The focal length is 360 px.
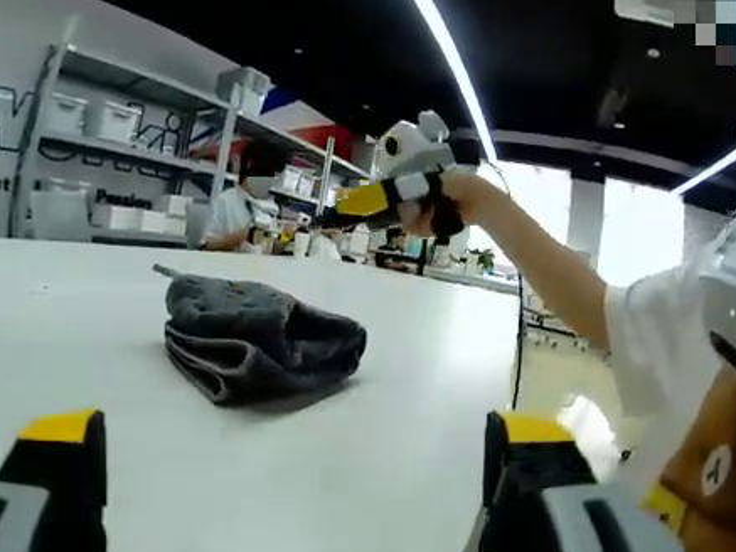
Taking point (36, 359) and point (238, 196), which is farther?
point (238, 196)

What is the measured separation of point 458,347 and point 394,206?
0.340 meters

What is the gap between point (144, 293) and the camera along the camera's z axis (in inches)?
20.18

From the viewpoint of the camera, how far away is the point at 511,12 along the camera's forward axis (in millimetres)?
2272

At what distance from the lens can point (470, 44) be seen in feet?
9.819

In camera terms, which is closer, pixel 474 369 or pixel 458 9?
pixel 474 369

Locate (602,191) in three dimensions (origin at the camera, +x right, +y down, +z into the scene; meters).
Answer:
(4.262, -1.392, 5.199)

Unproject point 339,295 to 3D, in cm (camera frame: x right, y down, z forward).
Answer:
(-7.2, 4.9, 89.8)

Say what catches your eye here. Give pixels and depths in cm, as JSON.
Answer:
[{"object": "dark grey towel", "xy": [263, 335], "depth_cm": 28.6}]

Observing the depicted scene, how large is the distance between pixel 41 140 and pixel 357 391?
267.8 centimetres

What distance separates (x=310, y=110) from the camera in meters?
4.495

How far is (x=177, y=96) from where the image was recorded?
87.12 inches

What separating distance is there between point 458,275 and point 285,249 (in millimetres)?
2251

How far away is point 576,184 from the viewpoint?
545.9 centimetres

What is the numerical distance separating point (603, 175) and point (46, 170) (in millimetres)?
7478

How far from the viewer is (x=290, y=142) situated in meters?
3.435

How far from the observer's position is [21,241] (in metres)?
0.629

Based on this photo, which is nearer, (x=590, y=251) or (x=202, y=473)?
(x=202, y=473)
